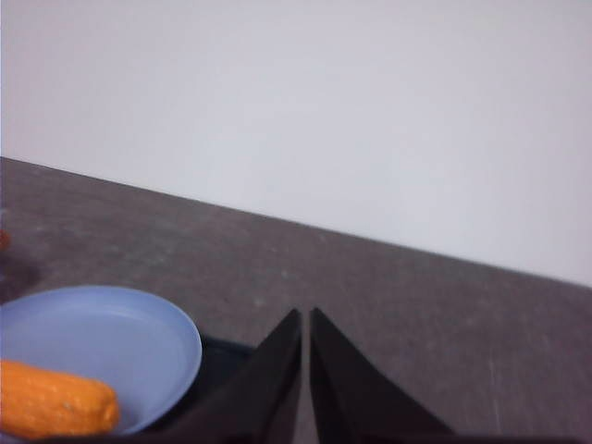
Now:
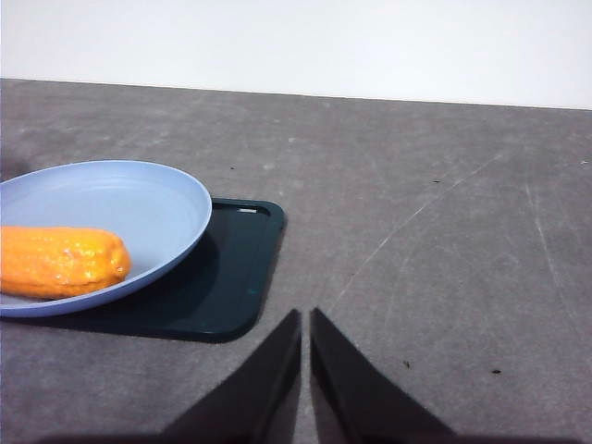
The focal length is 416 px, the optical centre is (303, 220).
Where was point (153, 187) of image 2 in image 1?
[150, 319]
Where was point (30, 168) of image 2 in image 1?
[40, 276]
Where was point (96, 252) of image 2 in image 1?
[92, 409]
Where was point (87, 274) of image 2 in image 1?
[79, 429]
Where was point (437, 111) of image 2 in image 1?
[420, 260]
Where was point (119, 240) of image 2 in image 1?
[113, 394]
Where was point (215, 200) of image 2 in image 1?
[204, 338]
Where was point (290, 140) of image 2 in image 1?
[284, 274]
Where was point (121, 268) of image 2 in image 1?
[110, 424]
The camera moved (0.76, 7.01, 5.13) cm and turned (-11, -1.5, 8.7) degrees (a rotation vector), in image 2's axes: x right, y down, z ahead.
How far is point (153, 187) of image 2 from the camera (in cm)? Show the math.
Same point in image 1: (150, 319)
Lens distortion: small
Without the rotation = (150, 319) rotated by (11, 1.5, -8.7) degrees = (177, 257)
Parallax in y = 257 − 187 = 70 px
Pixels from centre = 257 − 220 = 37 px
Depth = (focal length × move down − pixels from centre × move ahead) / parallax = (416 × 7.01 − 37 × 5.13) / 70 = (2916.16 − 189.81) / 70 = 2726.35 / 70 = 38.9 cm
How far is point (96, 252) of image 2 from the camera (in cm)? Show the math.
Same point in image 1: (92, 409)
Lens distortion: small
Without the rotation = (92, 409) rotated by (11, 1.5, -8.7) degrees = (142, 344)
Parallax in y = 344 − 252 = 92 px
Pixels from centre = 344 − 220 = 124 px
Depth = (focal length × move down − pixels from centre × move ahead) / parallax = (416 × 7.01 − 124 × 5.13) / 92 = (2916.16 − 636.12) / 92 = 2280.04 / 92 = 24.8 cm
